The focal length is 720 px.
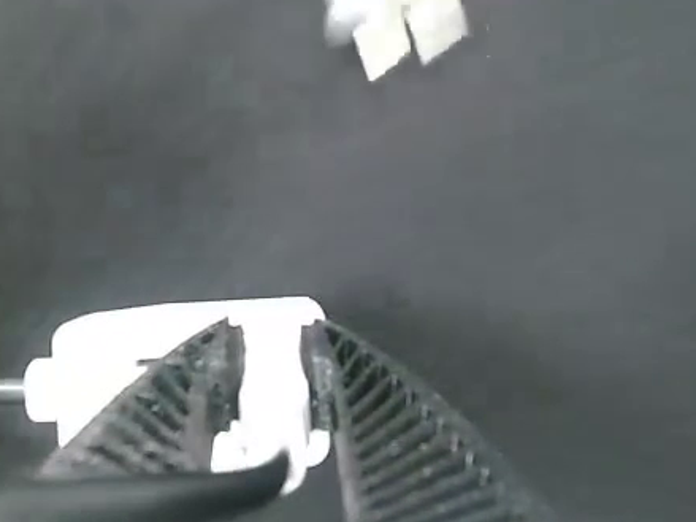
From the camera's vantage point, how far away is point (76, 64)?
0.17 metres

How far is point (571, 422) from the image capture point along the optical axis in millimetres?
169

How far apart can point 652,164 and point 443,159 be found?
50mm

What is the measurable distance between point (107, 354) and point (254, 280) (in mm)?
38

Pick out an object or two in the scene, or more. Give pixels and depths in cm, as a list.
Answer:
- small white plug [110,359]: 14.2 cm

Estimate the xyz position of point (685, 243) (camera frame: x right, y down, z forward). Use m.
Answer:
(0.079, -0.004, 0.173)

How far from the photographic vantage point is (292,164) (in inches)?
6.60

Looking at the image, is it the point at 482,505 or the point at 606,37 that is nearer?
the point at 482,505

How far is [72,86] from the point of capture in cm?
16.5

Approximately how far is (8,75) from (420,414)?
12.5cm

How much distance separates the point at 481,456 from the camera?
3.77 inches

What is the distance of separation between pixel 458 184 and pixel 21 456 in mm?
117

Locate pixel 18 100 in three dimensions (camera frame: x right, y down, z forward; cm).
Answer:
(-7.6, -3.7, 16.4)

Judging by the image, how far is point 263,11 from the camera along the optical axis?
16.8 cm

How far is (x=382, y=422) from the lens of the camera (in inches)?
4.18

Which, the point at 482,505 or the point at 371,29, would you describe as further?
the point at 371,29

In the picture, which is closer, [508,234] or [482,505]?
[482,505]

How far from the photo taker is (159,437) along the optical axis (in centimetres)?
9.8
